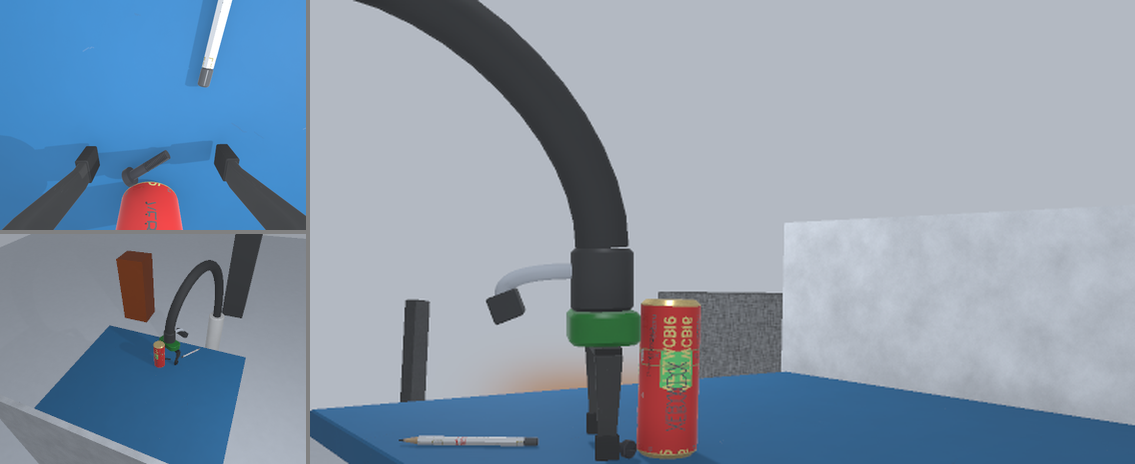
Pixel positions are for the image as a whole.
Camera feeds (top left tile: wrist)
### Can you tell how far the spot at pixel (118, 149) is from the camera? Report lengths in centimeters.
around 13.4 cm

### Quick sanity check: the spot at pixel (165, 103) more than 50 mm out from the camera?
yes

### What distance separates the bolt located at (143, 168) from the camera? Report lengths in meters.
around 0.128 m

